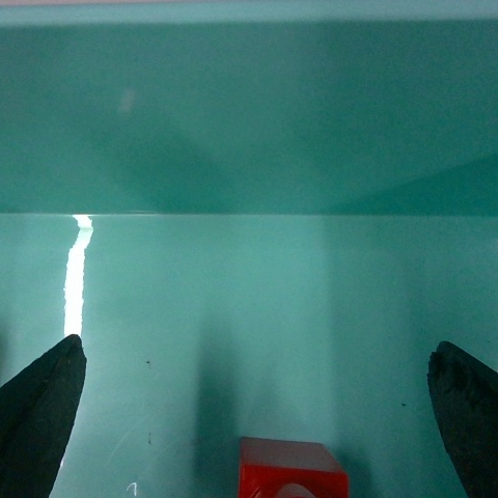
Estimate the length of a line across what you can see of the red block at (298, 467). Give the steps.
Actual size ~ 2.9 cm
Endpoints: (239, 467), (340, 467)
Apparent size = 340 - 239 = 101 px
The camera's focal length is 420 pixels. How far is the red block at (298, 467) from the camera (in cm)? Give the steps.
Depth = focal length * actual size / apparent size = 420 * 2.9 / 101 = 12.1 cm
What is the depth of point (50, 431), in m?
0.084
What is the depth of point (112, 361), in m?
0.162
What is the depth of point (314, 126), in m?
0.107
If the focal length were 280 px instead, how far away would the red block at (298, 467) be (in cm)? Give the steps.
Depth = focal length * actual size / apparent size = 280 * 2.9 / 101 = 8.0 cm
